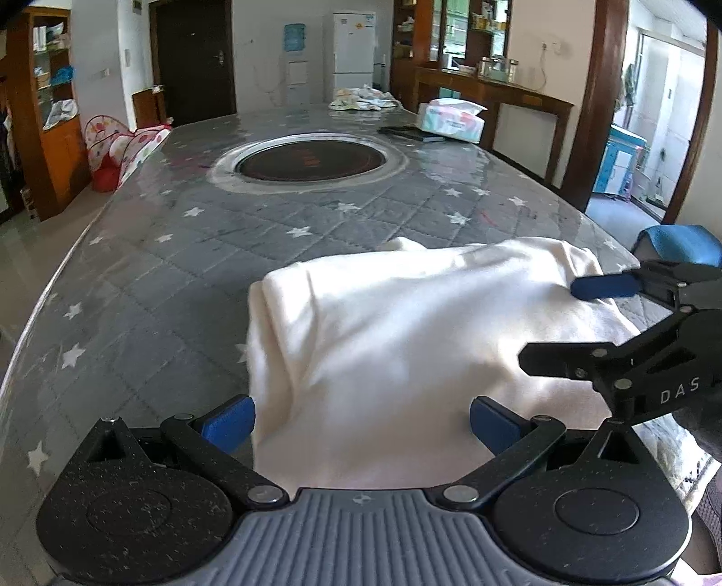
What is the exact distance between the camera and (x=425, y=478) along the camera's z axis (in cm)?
13.1

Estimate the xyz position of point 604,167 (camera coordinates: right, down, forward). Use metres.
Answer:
(1.974, -1.223, 2.020)

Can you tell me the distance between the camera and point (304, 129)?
633mm

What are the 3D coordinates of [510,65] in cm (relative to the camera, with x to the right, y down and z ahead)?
(100.5, -172.4, 164.8)

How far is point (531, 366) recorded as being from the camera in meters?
0.16

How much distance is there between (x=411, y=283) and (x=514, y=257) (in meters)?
0.09

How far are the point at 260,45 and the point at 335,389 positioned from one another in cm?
452.6

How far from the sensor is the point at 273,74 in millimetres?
3240

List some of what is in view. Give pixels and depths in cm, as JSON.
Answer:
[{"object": "counter", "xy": [149, 252], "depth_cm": 28.4}, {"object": "round black plate", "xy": [312, 161], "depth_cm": 47.3}, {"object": "white cloth", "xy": [406, 342], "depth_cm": 18.0}, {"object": "tissue pack", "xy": [451, 120], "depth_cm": 55.4}]

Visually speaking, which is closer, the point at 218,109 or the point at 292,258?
the point at 292,258

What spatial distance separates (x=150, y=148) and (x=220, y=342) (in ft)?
9.25

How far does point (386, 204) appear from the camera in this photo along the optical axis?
356mm

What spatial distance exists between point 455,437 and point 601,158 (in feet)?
8.15

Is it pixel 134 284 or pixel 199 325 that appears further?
pixel 134 284

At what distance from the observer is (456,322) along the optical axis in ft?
0.63

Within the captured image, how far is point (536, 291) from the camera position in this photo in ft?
0.71

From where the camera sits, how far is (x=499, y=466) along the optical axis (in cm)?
7.0

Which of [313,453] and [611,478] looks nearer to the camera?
[611,478]
